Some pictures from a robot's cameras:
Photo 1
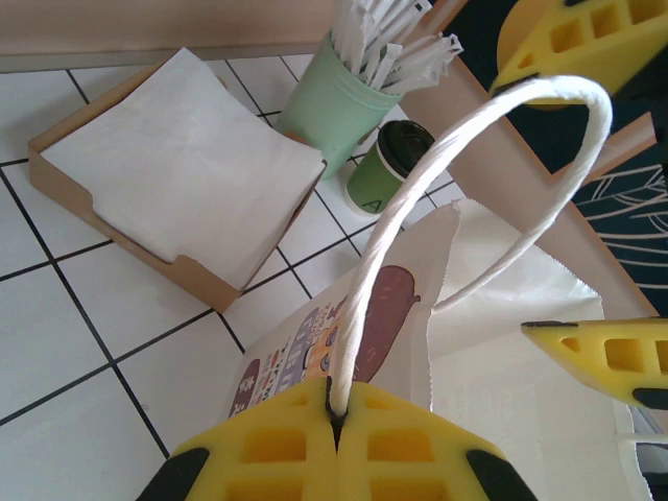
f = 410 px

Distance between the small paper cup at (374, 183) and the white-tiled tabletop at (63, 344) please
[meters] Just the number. 0.357
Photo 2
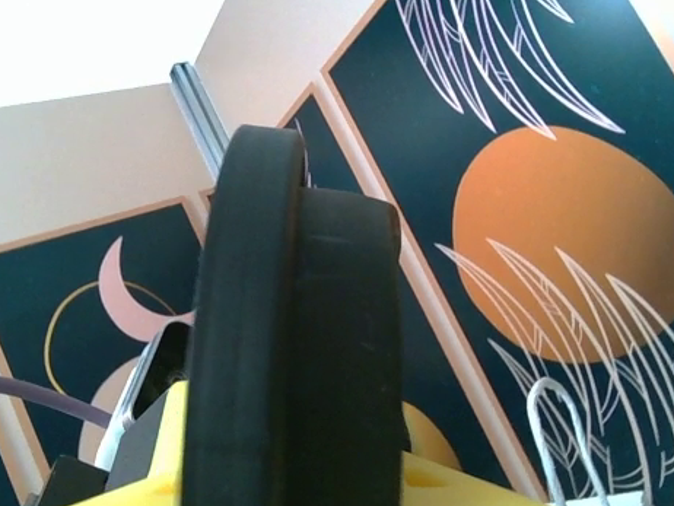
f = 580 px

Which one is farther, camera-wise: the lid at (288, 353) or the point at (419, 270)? point at (419, 270)
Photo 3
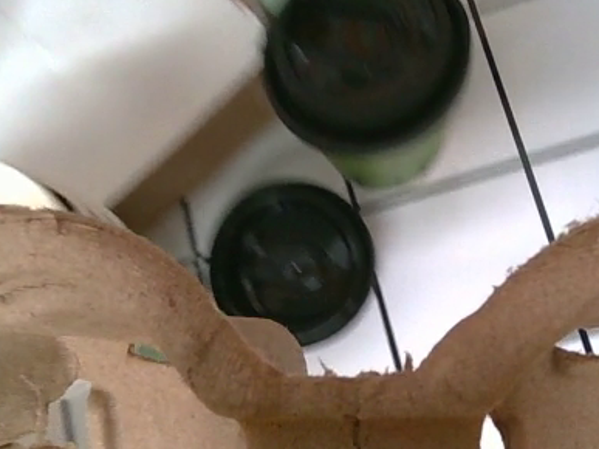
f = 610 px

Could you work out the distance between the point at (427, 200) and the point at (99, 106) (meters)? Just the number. 0.193
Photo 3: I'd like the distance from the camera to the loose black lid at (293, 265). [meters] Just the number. 0.331
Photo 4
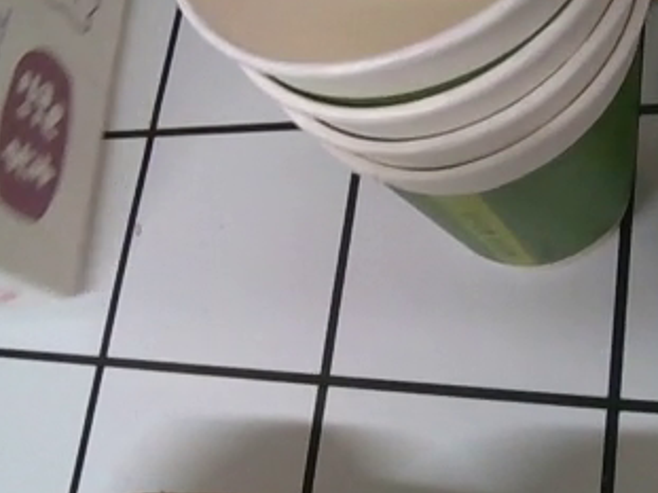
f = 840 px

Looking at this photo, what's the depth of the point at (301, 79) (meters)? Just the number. 0.147
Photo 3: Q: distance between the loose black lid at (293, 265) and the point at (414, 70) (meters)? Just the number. 0.131
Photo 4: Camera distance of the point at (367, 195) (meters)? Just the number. 0.312
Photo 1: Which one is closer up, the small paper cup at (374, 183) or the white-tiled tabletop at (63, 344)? white-tiled tabletop
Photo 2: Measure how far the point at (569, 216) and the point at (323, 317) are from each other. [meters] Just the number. 0.511
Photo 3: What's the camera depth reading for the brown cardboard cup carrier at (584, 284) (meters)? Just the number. 0.066
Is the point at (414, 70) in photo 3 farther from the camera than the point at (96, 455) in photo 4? no
